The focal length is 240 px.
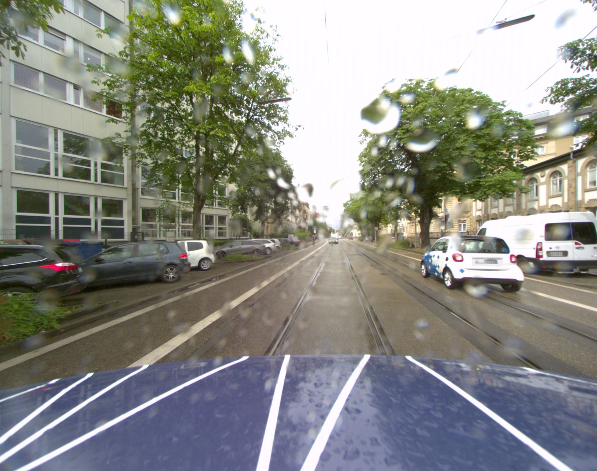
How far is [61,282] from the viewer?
191 inches

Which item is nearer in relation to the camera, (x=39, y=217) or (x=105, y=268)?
(x=105, y=268)

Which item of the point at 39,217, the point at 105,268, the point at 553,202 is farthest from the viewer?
the point at 553,202

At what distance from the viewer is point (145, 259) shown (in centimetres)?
868

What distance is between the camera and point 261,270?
38.8 feet

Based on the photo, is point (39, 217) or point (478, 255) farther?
point (39, 217)

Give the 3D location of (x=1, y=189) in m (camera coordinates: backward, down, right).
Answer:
(-11.36, -2.34, -15.18)

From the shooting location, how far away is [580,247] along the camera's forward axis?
9.18 m

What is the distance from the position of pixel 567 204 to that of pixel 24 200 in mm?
40736

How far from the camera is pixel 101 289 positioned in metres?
6.76

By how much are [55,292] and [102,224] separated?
41.9 ft

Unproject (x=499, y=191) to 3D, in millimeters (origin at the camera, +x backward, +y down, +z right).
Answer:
(-16100, -2858, 13053)

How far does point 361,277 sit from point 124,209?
16.2m

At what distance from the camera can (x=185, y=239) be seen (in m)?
23.1

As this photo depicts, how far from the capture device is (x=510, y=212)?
1064 inches

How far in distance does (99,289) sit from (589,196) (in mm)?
30792

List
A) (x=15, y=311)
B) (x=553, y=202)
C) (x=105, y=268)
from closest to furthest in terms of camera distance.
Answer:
(x=15, y=311) → (x=105, y=268) → (x=553, y=202)

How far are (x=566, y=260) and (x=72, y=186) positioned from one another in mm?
24173

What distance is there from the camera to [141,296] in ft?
21.8

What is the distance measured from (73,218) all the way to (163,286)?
35.6 ft

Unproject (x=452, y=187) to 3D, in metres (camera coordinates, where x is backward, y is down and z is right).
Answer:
(-18.49, -3.59, 11.63)

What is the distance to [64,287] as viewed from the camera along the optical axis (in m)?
4.92

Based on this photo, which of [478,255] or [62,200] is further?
[62,200]
